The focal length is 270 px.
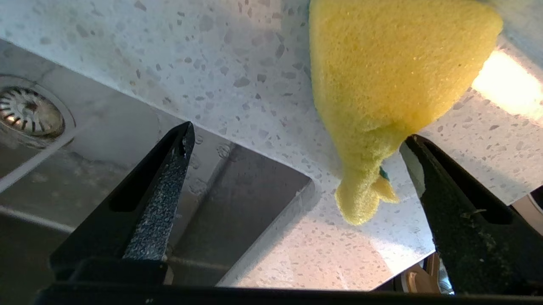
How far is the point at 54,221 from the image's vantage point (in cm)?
47.2

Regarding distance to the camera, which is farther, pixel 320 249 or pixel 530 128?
pixel 320 249

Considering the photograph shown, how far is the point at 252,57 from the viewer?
11.1 centimetres

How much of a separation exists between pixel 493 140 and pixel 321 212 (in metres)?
0.092

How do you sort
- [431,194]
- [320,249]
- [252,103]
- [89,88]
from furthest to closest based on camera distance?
[89,88] → [320,249] → [252,103] → [431,194]

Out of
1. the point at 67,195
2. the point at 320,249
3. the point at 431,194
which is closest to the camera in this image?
the point at 431,194

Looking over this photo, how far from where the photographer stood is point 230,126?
130 mm

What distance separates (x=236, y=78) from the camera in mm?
116

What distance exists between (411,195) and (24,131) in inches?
18.14

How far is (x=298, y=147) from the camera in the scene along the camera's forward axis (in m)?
0.135

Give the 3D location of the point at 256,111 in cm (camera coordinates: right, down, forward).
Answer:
(-0.7, -1.9, 12.5)

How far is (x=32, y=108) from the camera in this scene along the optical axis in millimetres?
346

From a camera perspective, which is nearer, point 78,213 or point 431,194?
point 431,194

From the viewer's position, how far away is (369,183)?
129mm

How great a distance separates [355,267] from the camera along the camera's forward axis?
7.14 inches

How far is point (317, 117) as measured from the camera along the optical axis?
12.7cm

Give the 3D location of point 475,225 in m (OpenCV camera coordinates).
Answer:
(0.059, 0.021, 0.079)

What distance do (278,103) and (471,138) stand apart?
95mm

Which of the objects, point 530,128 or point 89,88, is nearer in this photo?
point 530,128

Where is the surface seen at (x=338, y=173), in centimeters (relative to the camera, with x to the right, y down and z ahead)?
(3.4, 1.0, 14.2)

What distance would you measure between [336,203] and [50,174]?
1.482ft

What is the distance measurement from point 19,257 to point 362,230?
592mm

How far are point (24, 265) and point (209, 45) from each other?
58.8 cm
